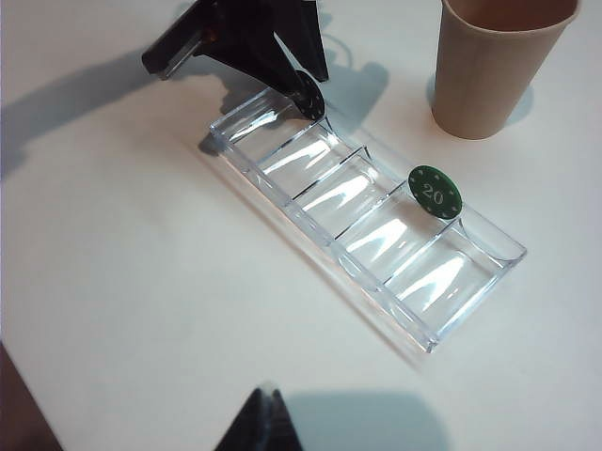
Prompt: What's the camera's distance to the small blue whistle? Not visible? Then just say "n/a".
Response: n/a

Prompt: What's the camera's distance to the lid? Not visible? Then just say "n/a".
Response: n/a

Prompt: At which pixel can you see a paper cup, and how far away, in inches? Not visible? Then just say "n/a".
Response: (499,70), 9.9 inches

